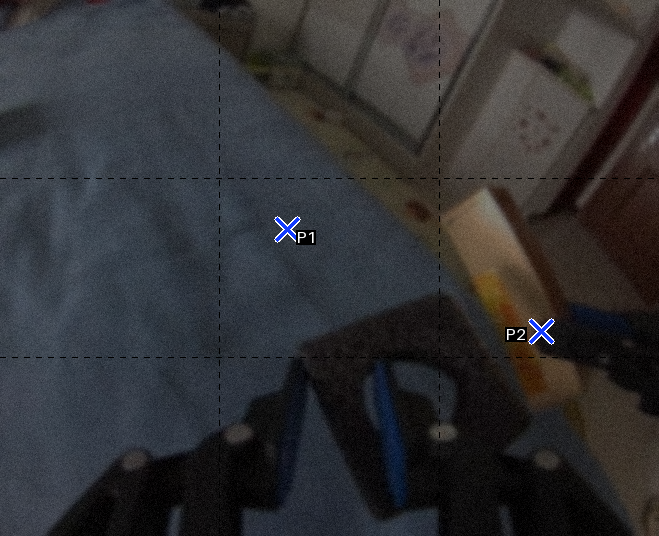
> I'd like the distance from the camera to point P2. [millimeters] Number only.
143
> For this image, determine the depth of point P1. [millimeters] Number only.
235
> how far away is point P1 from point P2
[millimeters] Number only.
170
